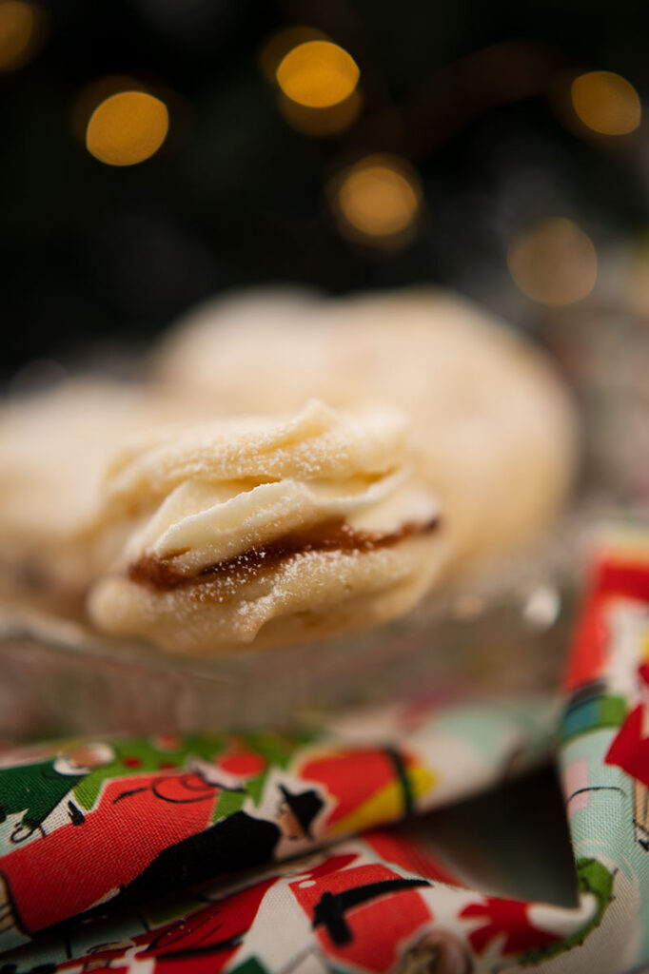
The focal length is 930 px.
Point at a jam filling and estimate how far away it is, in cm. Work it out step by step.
Position in the image: (273, 555)
Edge pixels: (129, 577), (437, 522)
Apparent size = sqrt((437 - 129)^2 + (577 - 522)^2) = 313 px
Actual size: about 4.0 cm
Depth = focal length * actual size / apparent size = 930 * 4.0 / 313 = 11.9 cm
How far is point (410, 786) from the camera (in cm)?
12.8
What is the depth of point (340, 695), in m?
0.155
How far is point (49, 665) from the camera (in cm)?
14.5
